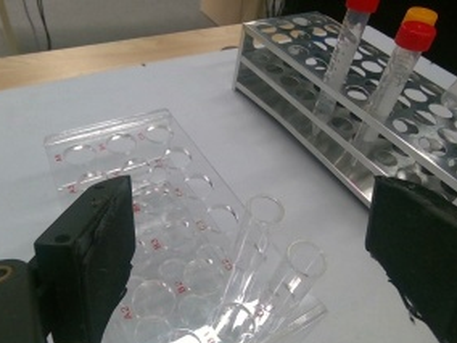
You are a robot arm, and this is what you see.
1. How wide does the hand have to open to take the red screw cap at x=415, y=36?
20 mm
